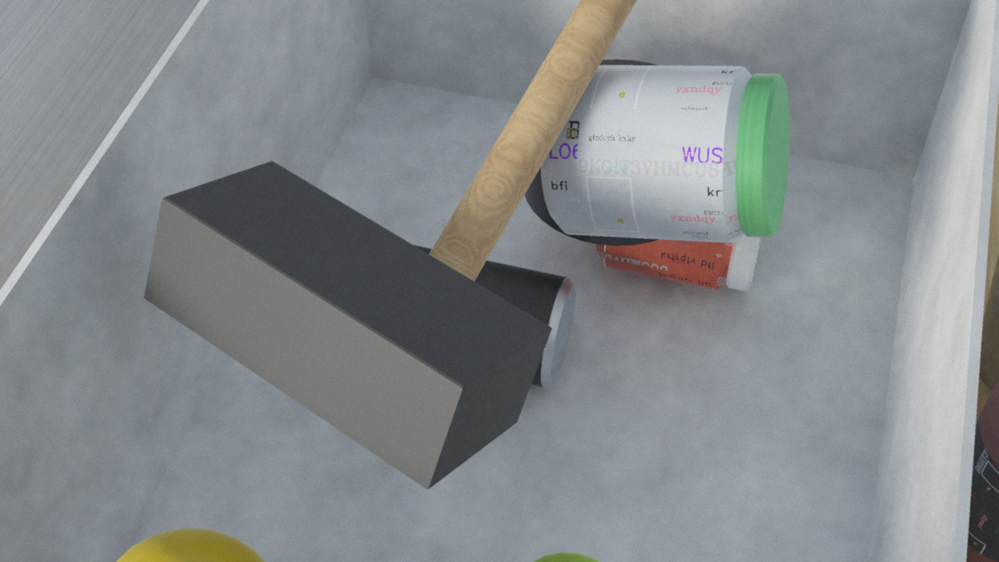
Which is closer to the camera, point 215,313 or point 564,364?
point 215,313

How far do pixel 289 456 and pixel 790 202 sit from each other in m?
0.373

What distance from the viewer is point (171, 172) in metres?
0.677

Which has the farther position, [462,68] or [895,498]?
[462,68]

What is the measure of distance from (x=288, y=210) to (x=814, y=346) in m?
0.363

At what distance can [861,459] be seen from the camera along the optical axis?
0.746 m

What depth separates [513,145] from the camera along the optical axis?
2.030ft

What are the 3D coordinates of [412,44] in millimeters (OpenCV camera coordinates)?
(-62, -168, 928)

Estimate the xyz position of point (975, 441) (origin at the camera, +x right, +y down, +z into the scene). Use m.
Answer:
(0.242, 0.082, 0.664)

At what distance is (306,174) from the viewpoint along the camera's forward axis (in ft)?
2.855

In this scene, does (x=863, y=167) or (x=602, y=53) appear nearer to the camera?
(x=602, y=53)

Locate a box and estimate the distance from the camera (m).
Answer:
(345, 317), 0.533 m

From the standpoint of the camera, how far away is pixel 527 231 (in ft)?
2.831

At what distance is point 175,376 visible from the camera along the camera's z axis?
2.411 ft

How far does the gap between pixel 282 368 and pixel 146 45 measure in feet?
1.791

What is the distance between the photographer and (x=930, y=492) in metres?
0.546

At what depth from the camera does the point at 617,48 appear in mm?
878

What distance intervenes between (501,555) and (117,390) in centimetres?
22.2
